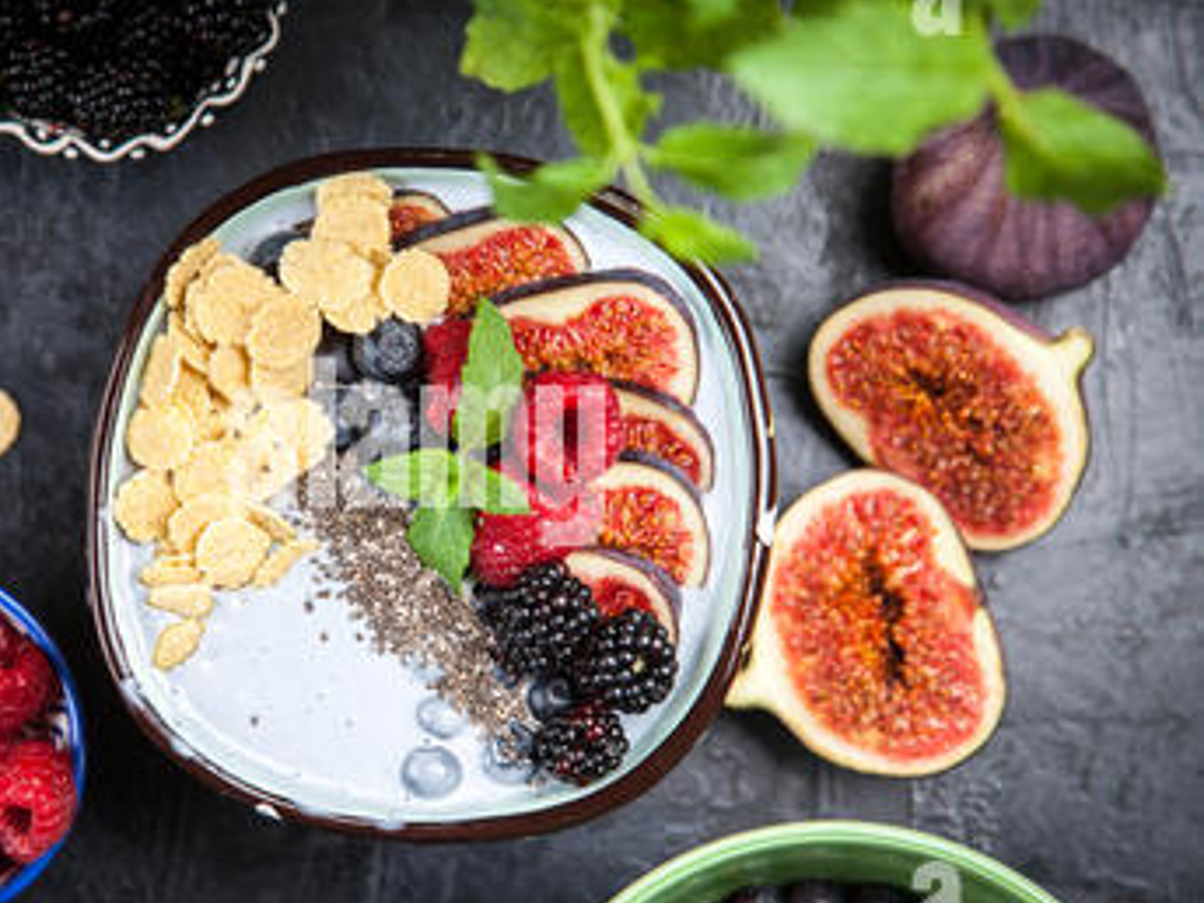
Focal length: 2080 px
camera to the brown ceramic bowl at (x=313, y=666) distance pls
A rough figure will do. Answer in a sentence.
I'd say 44 cm.
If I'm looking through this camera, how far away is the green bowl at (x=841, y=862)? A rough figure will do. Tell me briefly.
44 cm.
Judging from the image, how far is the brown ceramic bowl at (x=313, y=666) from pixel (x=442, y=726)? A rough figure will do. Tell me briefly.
Just about 3 cm.
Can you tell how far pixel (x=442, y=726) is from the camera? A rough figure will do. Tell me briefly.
Roughly 43 cm from the viewpoint.
